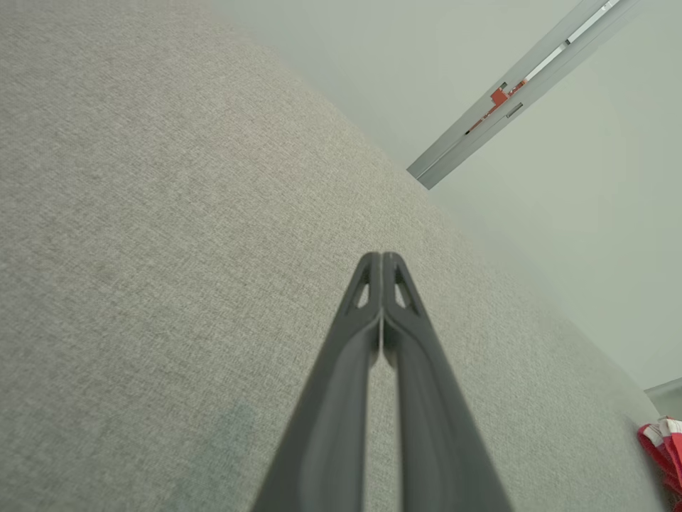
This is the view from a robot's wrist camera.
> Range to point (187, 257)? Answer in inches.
7 in
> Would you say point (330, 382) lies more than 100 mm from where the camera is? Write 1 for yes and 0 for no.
0
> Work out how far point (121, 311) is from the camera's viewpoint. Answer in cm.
16 cm
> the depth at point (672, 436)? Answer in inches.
15 in
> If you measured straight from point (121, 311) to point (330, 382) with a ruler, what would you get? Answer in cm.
13 cm
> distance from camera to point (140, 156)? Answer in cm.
20 cm
